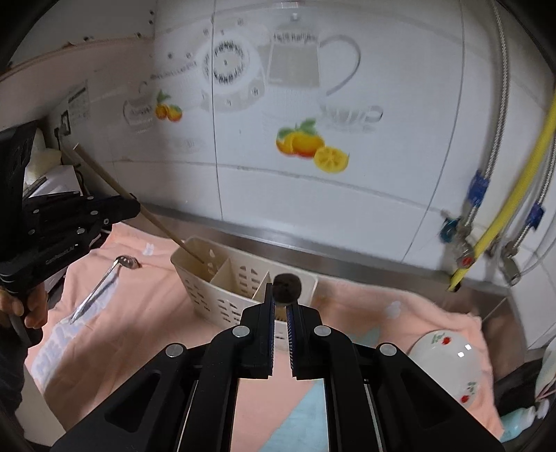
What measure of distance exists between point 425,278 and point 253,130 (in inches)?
14.18

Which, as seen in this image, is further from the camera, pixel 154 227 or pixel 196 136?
pixel 154 227

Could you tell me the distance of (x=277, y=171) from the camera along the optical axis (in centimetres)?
29.9

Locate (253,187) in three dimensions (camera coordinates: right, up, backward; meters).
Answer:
(-0.037, 0.077, -0.328)

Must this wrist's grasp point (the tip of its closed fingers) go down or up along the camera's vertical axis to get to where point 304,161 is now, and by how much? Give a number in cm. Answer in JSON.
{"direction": "up", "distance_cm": 13.8}

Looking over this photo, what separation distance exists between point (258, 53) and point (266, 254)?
1.030 feet

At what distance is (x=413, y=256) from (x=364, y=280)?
0.312ft

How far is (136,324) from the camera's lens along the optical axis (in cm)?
31.9

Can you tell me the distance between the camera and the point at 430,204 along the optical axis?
24.6 cm

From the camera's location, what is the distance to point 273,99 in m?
0.234

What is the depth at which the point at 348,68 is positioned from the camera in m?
0.181

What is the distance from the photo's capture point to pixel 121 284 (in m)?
0.383

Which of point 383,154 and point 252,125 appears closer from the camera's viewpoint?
point 383,154

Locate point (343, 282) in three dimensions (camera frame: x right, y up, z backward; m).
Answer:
(0.111, -0.077, -0.344)

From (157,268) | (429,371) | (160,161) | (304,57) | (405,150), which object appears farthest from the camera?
(157,268)

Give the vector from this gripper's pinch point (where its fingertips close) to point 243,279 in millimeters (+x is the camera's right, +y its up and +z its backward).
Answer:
(-54, -29, -192)

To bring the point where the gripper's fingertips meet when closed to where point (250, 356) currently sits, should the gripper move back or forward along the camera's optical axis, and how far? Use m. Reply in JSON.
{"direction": "back", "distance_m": 0.063}

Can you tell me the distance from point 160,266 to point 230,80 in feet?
1.284

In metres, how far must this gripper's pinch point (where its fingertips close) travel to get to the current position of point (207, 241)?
0.206

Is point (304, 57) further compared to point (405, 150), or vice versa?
point (405, 150)

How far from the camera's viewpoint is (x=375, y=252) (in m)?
0.327

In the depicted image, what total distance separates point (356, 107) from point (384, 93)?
0.137 feet

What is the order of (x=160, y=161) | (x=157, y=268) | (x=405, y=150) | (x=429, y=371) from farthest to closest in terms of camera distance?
(x=157, y=268) → (x=160, y=161) → (x=429, y=371) → (x=405, y=150)

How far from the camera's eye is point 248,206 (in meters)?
0.354

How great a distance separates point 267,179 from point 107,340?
16.64 inches

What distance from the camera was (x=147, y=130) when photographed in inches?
12.33

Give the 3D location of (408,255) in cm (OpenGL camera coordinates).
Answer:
(21.9, -3.1, -30.7)
